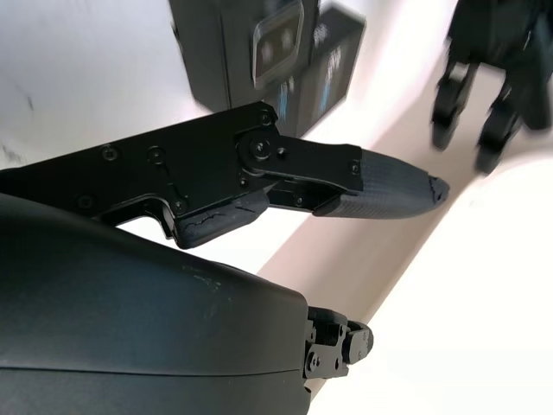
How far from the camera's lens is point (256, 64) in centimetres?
20.4

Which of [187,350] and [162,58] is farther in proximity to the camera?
[162,58]

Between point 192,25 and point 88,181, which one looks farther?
point 192,25

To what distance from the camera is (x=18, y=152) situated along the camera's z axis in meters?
0.16

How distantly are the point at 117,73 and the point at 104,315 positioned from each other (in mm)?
163

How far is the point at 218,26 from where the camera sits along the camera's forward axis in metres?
0.17

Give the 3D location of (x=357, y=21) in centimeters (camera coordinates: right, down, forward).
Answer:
(6.5, -16.4, 29.6)

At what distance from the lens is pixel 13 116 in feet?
0.50

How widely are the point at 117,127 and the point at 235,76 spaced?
0.249ft

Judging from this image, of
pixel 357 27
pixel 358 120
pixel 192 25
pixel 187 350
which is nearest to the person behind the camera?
pixel 187 350

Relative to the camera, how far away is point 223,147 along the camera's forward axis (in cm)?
8.7

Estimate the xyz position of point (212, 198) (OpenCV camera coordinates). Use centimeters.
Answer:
(-1.7, -0.2, 8.3)

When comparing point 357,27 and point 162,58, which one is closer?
point 162,58

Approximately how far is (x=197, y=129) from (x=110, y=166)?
0.02 metres

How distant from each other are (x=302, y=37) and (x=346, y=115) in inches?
12.90

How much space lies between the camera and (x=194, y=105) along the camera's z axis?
0.24 m

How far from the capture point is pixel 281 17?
19.5 cm

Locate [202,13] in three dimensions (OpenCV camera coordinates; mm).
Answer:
(-40, -96, 166)

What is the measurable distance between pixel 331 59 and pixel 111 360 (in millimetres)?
282

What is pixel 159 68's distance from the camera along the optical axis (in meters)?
0.20

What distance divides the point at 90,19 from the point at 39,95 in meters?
0.04

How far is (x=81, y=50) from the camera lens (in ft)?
0.52

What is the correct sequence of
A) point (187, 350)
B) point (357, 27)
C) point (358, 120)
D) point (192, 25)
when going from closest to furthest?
point (187, 350), point (192, 25), point (357, 27), point (358, 120)
